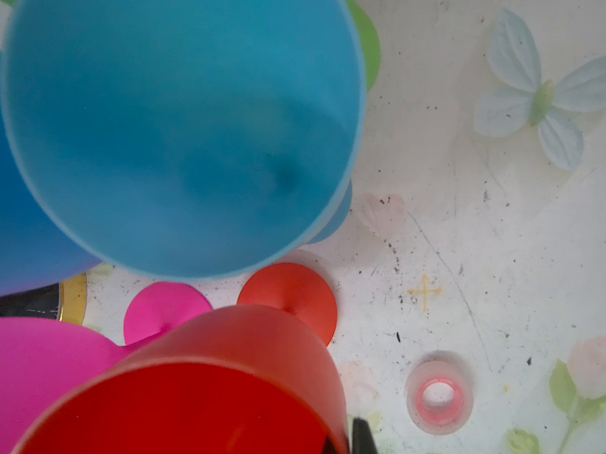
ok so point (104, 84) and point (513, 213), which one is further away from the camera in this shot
Point (513, 213), it's more distant.
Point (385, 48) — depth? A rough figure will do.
About 24 centimeters from the camera.
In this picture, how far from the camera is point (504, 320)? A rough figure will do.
Its depth is about 21 centimeters.
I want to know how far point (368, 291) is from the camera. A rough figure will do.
Depth: 23 centimeters.
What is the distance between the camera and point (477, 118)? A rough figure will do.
It's roughly 22 centimeters from the lens.
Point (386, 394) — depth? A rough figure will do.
Looks like 23 centimeters.
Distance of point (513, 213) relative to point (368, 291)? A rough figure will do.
Around 12 centimeters, point to point.
